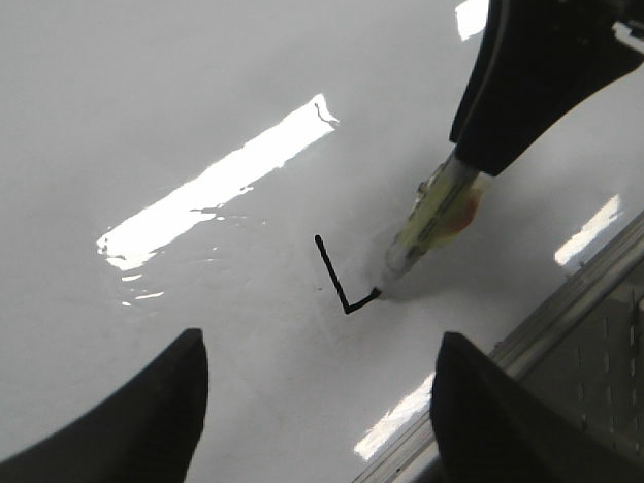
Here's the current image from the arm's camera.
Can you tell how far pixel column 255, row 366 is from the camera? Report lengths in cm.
That's 25.3 centimetres.
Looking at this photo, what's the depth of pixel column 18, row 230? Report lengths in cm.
Approximately 25.4 centimetres.
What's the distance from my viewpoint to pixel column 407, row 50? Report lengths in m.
It's 0.339 metres away.
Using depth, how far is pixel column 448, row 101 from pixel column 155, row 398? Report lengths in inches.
Best guess: 11.6 inches.
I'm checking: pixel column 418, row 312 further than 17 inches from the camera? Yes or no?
no
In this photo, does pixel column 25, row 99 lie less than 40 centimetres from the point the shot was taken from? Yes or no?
yes
